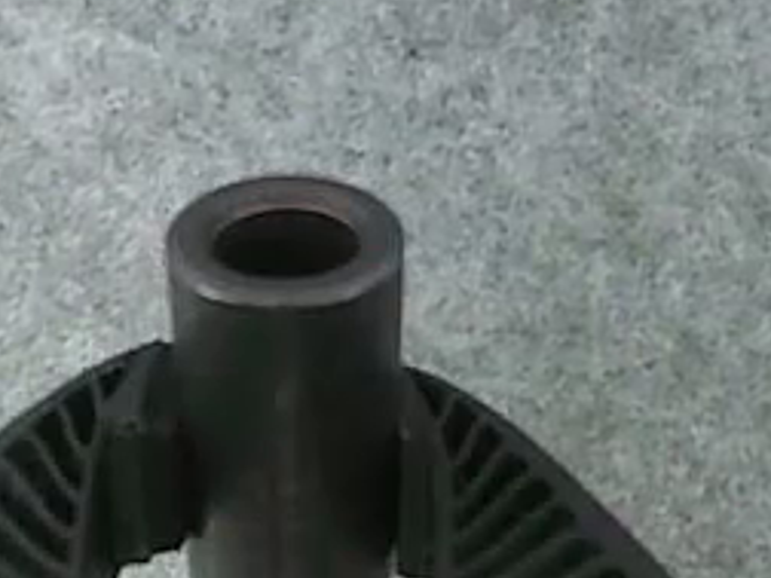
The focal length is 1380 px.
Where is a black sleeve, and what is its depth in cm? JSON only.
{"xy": [283, 356], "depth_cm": 11.1}
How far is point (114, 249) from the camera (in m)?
0.243
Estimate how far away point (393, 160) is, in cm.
23.6
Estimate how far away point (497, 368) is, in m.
0.232
